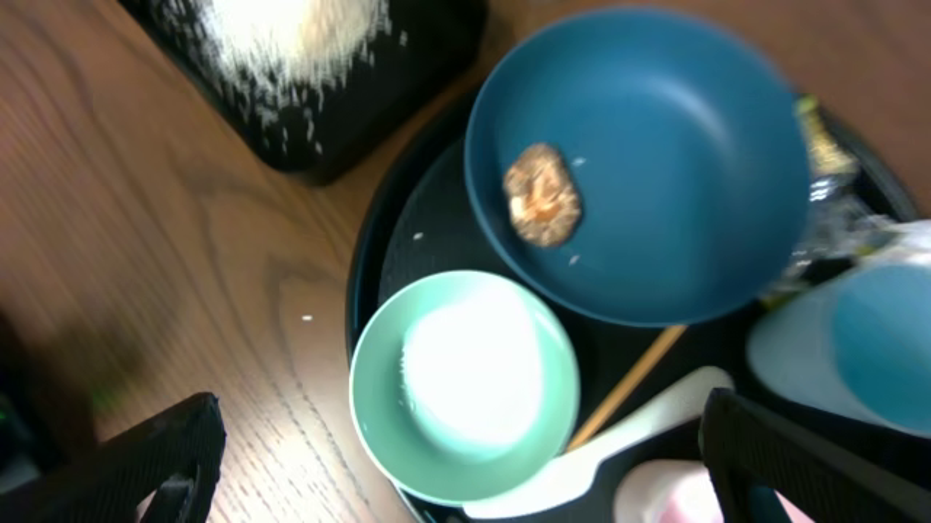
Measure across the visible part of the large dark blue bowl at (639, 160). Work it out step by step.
Actual size ≈ 20.2 cm
Opposite edges: (464, 168), (808, 168)
Size in the image = 808 - 464 = 344 px
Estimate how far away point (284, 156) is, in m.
0.337
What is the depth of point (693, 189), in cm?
31.6
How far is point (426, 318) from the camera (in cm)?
29.1
